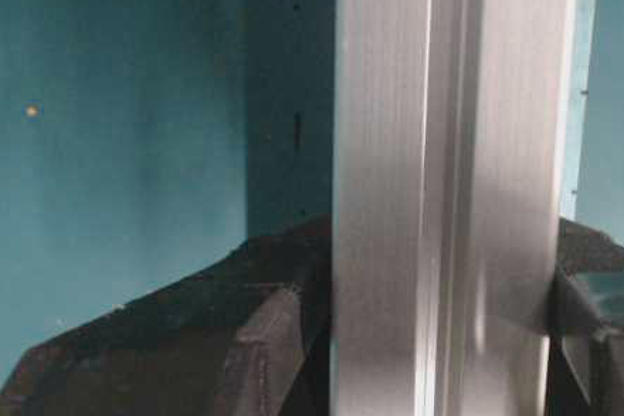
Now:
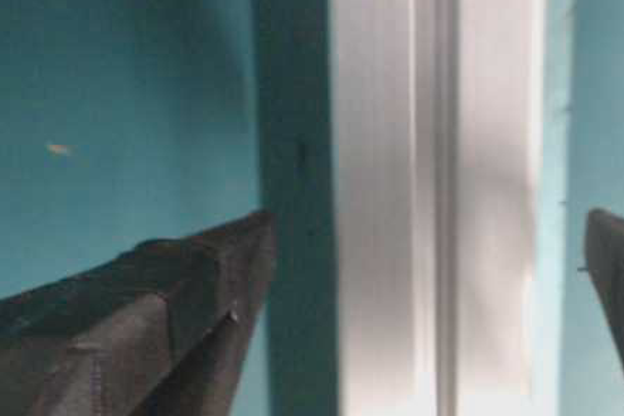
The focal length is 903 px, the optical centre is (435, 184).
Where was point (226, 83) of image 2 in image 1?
[204, 47]
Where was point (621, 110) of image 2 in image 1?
out of view
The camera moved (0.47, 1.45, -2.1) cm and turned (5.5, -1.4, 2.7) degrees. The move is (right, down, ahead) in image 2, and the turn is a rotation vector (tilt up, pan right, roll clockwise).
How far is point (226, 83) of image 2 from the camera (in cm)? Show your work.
In image 1: (204, 47)
Lens distortion: small
With the camera's turn undone = (204, 47) rotated by (-5.5, 1.4, -2.7) degrees = (225, 145)
Disparity in y = 145 - 83 = 62 px
Pixels from centre = 145 - 184 = -39 px
Depth = (focal length · move down - pixels from centre · move ahead) / disparity = (903 · 1.45 - (-39) · (-2.1)) / 62 = (1309.35 - 81.9) / 62 = 1227.45 / 62 = 19.8 cm
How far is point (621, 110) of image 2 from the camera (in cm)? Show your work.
In image 1: out of view, so can't triangulate
Estimated depth ≈ 19.7 cm
